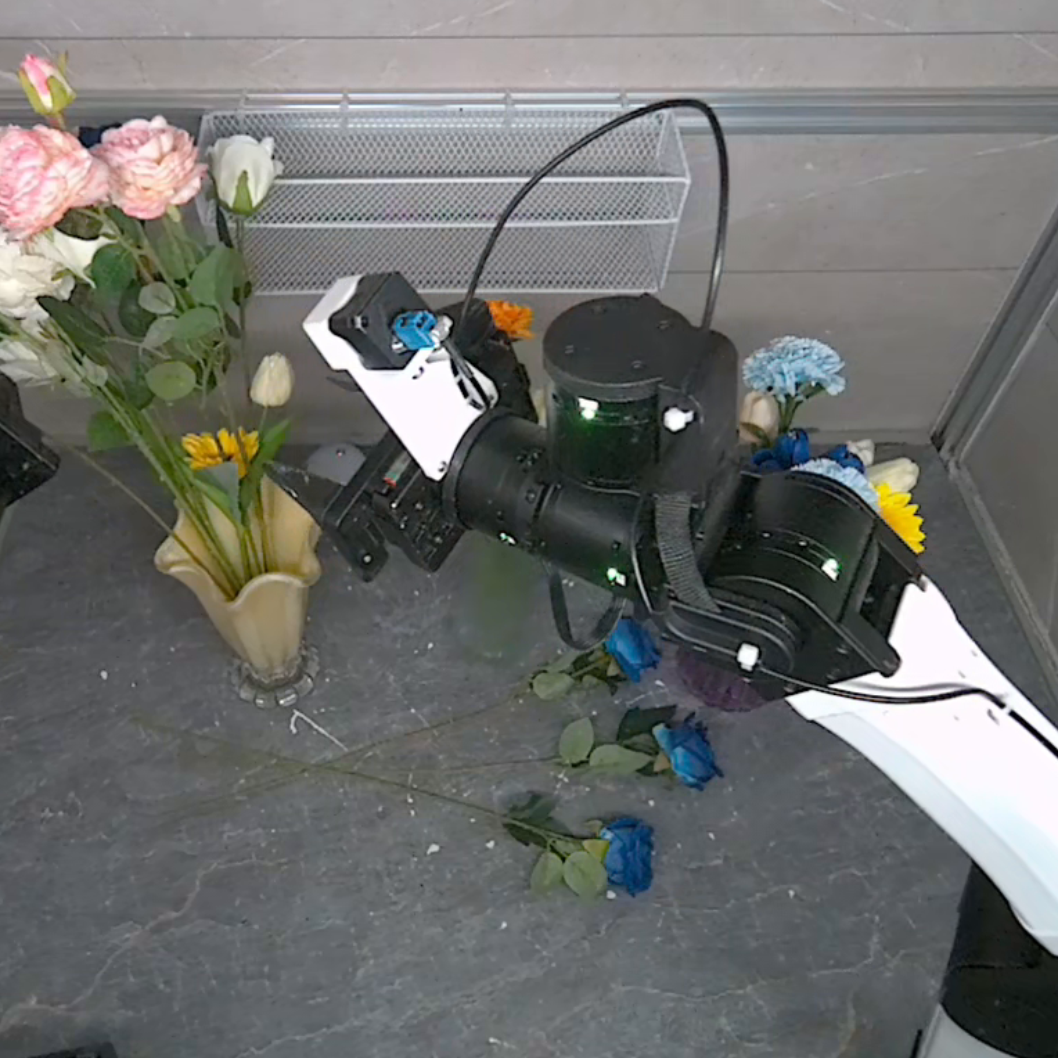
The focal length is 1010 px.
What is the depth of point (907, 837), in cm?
91.9
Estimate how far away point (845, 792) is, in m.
0.948
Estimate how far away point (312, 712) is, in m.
1.000
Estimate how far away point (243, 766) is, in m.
0.965
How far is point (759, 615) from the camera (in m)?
0.381
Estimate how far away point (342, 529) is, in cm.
45.9
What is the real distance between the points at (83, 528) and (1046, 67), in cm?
107.2
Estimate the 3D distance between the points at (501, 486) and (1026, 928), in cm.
30.3
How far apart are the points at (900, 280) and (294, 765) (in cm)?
83.3
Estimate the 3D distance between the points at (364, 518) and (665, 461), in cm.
14.9
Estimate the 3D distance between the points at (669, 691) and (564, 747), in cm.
14.0
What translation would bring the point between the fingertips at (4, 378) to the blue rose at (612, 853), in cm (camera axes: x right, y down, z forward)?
45.4, 38.3, 16.1
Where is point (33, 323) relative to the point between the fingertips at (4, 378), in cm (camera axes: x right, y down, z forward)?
0.0, -4.9, 5.3
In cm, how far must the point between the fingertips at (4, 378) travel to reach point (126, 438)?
12.1
